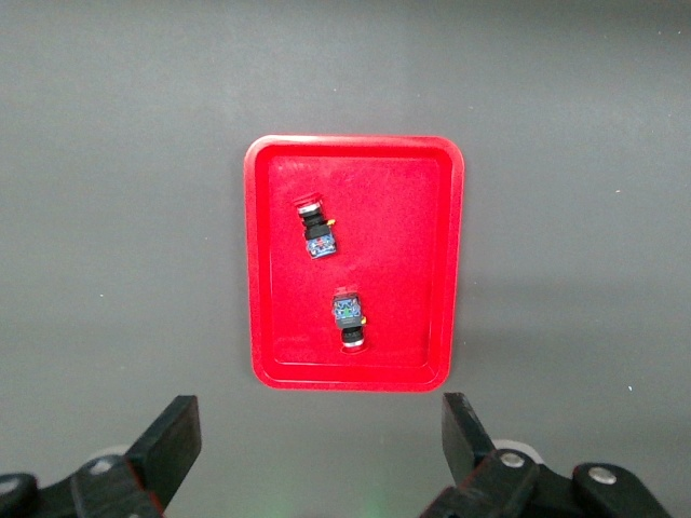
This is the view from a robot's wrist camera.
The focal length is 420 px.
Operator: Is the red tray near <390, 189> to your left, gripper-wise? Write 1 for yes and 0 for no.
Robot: 0
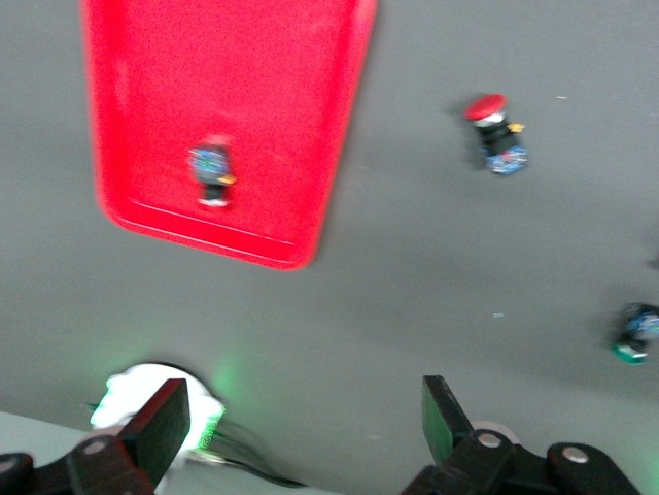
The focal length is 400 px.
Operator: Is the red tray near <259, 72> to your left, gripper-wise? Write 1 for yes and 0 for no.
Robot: 1
